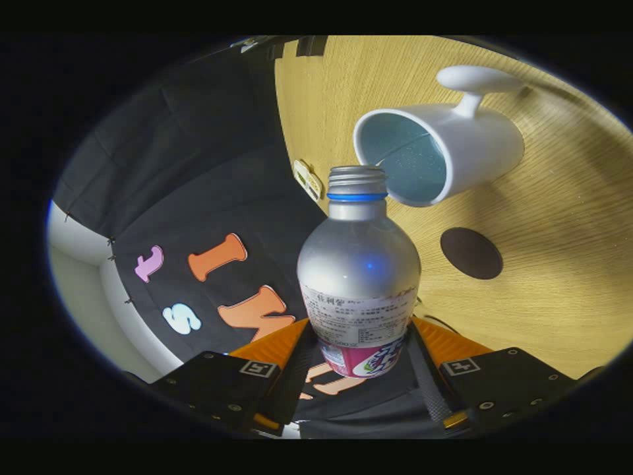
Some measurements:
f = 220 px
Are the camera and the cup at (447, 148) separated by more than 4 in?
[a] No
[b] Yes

[a]

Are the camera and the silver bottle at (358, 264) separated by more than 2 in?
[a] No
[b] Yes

[b]

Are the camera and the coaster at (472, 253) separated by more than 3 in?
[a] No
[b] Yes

[b]

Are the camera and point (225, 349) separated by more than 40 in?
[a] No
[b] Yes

[a]

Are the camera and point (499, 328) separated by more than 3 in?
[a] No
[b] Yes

[b]

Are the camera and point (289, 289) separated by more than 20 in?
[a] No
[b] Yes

[b]

